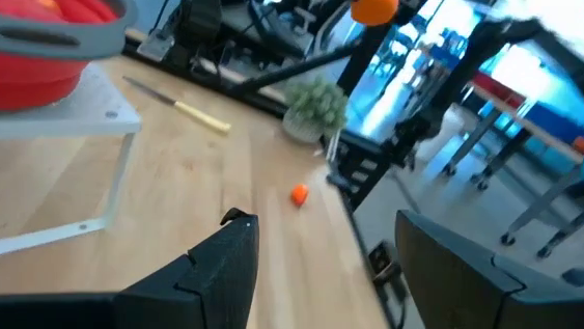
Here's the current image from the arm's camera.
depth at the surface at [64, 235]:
32.0 cm
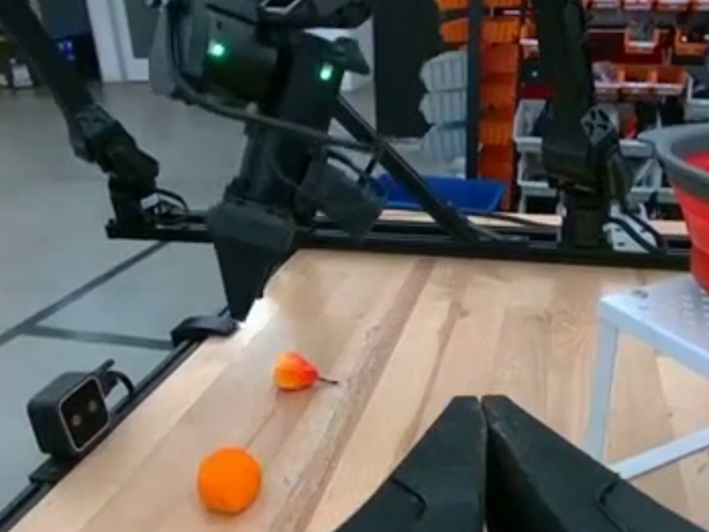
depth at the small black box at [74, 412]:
47.5 cm
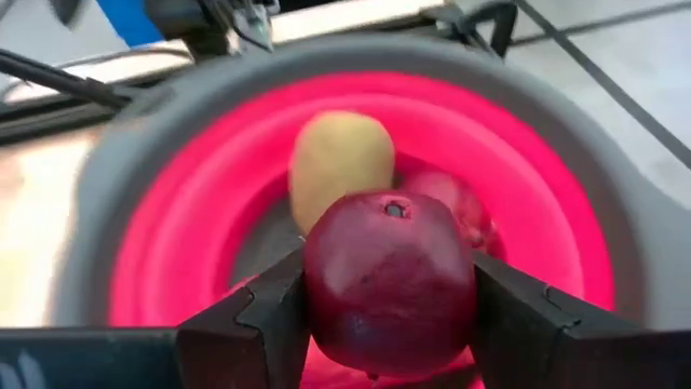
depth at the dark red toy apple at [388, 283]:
7.1 cm
